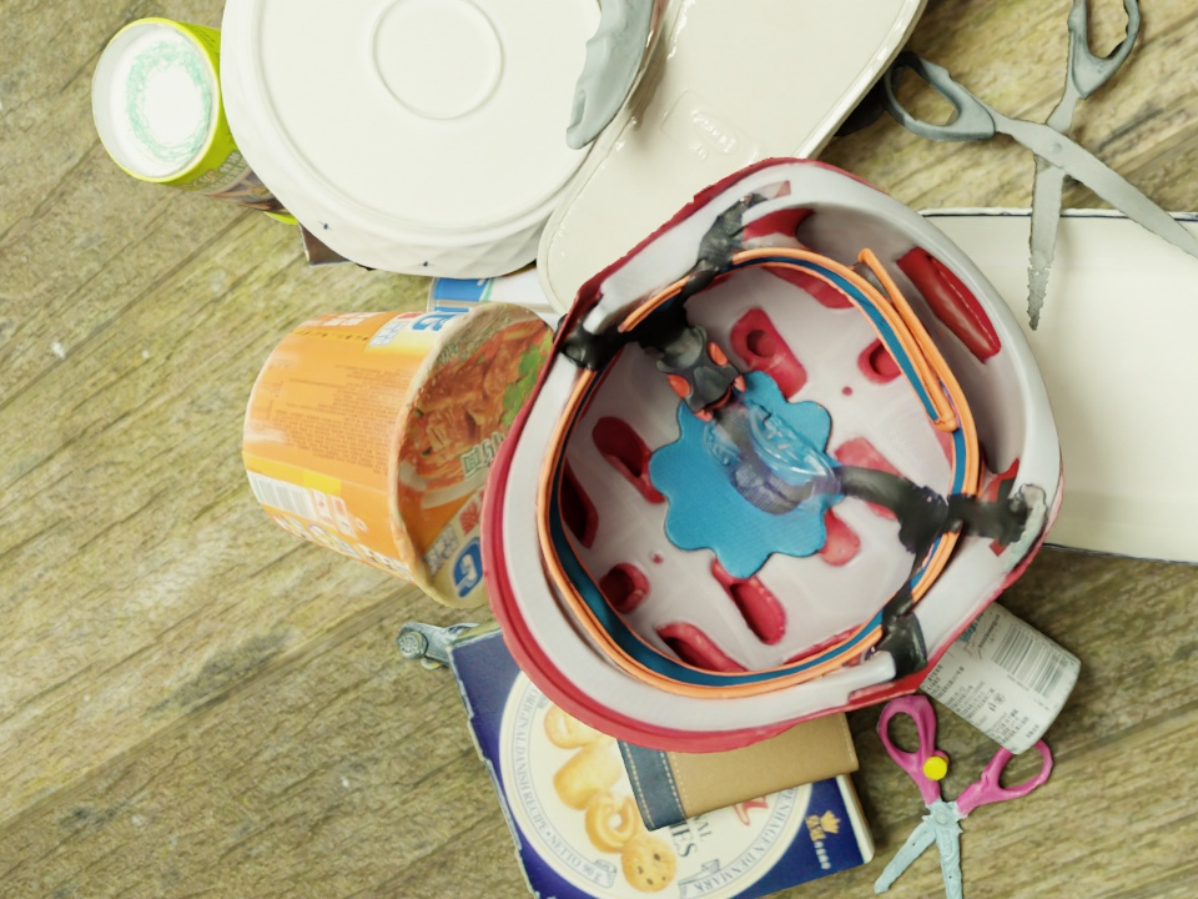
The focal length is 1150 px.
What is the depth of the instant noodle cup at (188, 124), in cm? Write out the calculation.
Edge pixels: (119, 30), (292, 223)
Real size ≈ 14.2 cm
Size in the image = √((292 − 119)² + (223 − 30)²) = 259 px
Distance from the camera = focal length × real size / size in the image = 1150 × 14.2 / 259 = 63.1 cm
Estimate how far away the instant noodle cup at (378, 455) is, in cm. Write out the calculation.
Edge pixels: (250, 394), (530, 394)
Real size ≈ 14.2 cm
Size in the image = 530 − 250 = 280 px
Distance from the camera = focal length × real size / size in the image = 1150 × 14.2 / 280 = 58.3 cm
